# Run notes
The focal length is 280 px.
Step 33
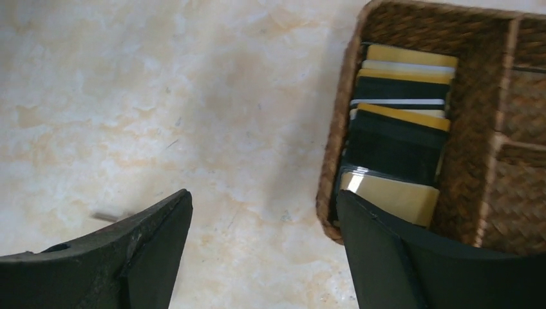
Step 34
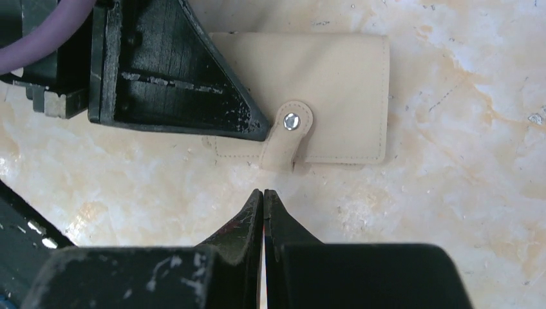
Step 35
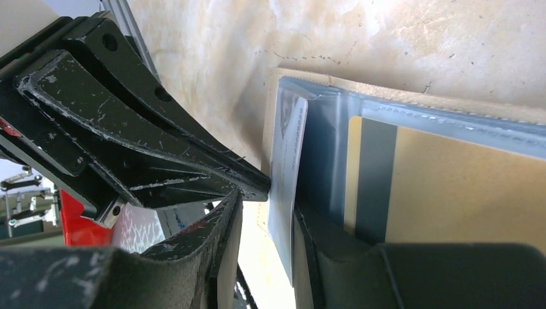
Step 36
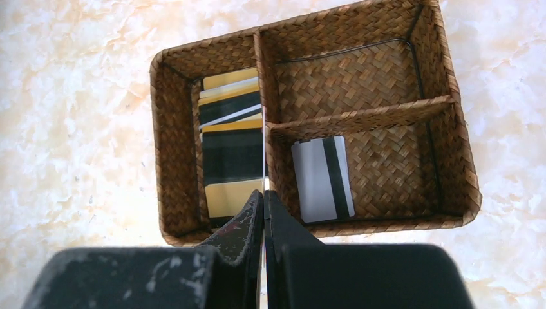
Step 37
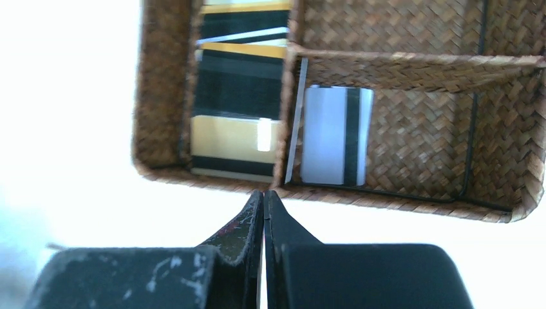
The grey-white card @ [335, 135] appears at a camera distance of 24.9 cm.
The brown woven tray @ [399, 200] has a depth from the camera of 18.8 cm.
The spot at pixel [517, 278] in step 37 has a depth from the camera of 23.2 cm.
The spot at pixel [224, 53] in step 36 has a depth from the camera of 29.1 cm.
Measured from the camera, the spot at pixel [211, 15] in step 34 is 17.9 cm away.
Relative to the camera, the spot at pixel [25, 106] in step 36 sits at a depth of 41.2 cm.
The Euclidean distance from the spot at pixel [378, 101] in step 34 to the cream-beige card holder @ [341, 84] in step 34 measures 2.3 cm.
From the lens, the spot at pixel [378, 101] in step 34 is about 15.7 cm away.
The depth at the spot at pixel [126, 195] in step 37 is 28.7 cm.
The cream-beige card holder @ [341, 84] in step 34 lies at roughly 15.8 cm from the camera.
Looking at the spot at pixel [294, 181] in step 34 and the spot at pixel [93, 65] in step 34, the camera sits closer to the spot at pixel [93, 65] in step 34.
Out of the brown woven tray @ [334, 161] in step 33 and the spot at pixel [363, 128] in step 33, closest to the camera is the brown woven tray @ [334, 161] in step 33.
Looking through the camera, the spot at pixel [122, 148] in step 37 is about 28.7 cm away.
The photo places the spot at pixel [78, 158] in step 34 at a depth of 19.8 cm.
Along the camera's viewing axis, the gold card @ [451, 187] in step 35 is 9.0 cm out.
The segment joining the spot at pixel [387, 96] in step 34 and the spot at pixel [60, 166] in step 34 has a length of 22.7 cm.
